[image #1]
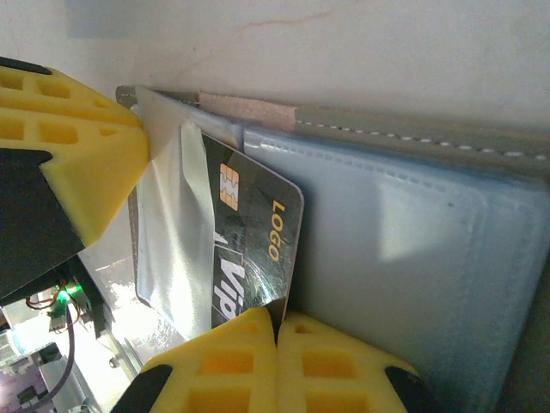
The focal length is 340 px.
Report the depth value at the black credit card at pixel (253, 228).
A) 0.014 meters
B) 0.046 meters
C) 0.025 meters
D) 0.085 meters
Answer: D) 0.085 meters
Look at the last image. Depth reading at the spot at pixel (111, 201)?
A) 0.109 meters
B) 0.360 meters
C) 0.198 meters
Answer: A) 0.109 meters
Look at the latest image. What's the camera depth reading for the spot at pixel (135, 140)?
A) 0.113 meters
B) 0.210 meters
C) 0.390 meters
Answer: A) 0.113 meters
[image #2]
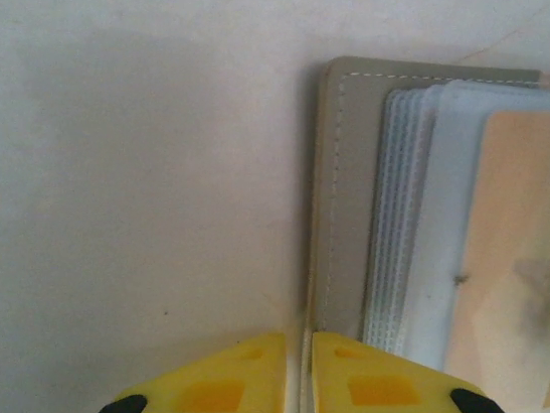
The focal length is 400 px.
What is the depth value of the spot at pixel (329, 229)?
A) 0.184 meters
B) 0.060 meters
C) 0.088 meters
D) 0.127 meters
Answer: C) 0.088 meters
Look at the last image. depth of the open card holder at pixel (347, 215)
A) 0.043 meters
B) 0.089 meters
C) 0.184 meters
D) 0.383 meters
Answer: B) 0.089 meters
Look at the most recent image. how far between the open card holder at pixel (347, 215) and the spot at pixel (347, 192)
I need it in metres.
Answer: 0.006 meters.
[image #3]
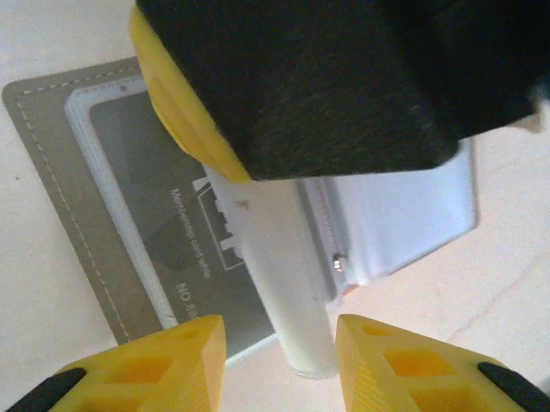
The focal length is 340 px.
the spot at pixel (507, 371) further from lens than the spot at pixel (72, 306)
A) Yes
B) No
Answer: B) No
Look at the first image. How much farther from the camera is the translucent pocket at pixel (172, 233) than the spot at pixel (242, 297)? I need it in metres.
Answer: 0.028 meters.
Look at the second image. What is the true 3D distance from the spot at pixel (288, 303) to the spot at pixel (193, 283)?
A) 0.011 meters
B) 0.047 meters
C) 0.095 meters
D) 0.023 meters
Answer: D) 0.023 meters
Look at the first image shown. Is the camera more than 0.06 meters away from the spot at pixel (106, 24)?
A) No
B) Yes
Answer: B) Yes
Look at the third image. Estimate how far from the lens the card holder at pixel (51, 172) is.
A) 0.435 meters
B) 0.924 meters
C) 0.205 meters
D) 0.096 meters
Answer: D) 0.096 meters
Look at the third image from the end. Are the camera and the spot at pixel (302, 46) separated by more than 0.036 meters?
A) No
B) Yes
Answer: B) Yes
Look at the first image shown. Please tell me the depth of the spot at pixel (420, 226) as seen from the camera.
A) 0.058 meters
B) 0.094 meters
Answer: A) 0.058 meters
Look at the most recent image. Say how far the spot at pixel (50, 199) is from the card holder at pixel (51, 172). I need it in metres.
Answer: 0.008 meters.
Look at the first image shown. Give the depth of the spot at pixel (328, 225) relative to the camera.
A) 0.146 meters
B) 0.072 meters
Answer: B) 0.072 meters
